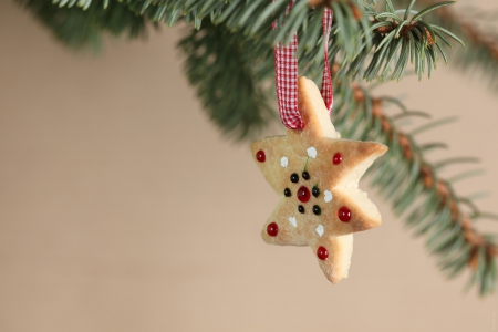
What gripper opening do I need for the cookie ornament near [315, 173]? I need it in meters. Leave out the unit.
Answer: 0.045
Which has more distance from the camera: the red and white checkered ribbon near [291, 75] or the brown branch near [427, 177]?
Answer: brown branch
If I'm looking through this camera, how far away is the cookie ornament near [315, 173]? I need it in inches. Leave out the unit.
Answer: 10.9
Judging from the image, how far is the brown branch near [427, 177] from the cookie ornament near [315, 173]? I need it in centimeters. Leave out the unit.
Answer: 5.9
